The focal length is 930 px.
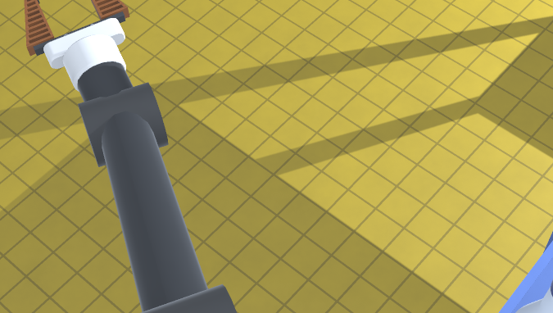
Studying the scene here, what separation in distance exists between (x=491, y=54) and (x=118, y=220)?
0.618 m

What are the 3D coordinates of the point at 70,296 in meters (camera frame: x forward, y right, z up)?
(1.205, -0.269, -0.182)

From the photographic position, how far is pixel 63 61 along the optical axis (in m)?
1.102

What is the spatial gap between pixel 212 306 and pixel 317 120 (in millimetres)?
664

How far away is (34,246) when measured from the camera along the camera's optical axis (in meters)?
1.250

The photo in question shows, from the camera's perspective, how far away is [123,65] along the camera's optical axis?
110.3 cm

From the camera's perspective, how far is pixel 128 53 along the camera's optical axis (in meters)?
1.446

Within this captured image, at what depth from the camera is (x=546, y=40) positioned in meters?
1.443

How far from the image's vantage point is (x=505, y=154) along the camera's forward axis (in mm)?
1321

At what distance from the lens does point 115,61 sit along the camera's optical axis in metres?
1.086

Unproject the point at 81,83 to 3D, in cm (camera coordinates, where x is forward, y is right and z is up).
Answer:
(107.9, -22.7, 8.5)

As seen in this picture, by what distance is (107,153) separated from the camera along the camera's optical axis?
99.4 cm

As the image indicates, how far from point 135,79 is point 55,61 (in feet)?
1.038

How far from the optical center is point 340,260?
122.9 cm

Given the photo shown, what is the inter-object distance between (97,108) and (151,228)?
0.806 feet

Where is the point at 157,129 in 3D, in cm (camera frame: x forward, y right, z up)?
(104.8, -13.4, 3.0)

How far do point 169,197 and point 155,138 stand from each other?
0.151 m
